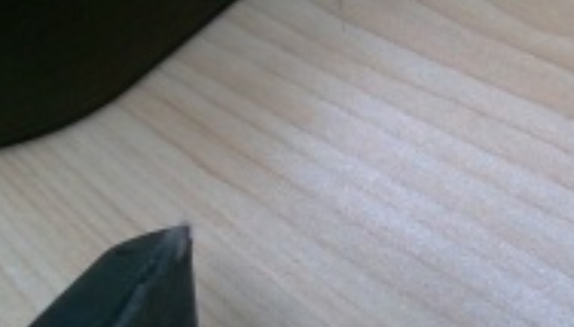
camera to the point at (450, 218) distance pls

Somewhere near 0.114 metres.

does the point at (352, 212) exceed 0.3 metres in distance from the camera
Reply YES or NO.

NO

At what distance from the camera does the point at (401, 80) appear?

About 0.133 metres.

Which one is more distant from the lens: the point at (236, 316) or the point at (56, 111)?

The farther one is the point at (56, 111).

How far is it from the point at (477, 194) over to the point at (236, 316)?

My estimate is 0.047 metres.

What is the distance between the camera and the point at (41, 242)?

The depth is 0.121 metres.

